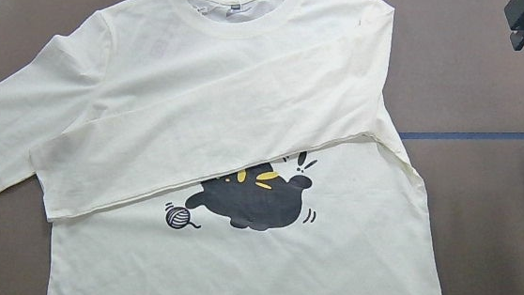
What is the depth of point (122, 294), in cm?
81.8
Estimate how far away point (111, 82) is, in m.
0.912
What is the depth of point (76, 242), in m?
0.840
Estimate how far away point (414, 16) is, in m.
0.975
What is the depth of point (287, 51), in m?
0.941
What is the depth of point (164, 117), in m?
0.898
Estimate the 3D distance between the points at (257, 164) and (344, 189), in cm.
11.9
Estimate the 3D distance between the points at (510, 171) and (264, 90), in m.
0.353
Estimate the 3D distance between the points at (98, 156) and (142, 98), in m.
0.112
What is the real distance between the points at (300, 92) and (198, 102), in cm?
14.2
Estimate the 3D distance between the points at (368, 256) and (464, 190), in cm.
16.1
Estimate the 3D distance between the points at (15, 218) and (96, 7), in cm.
33.9
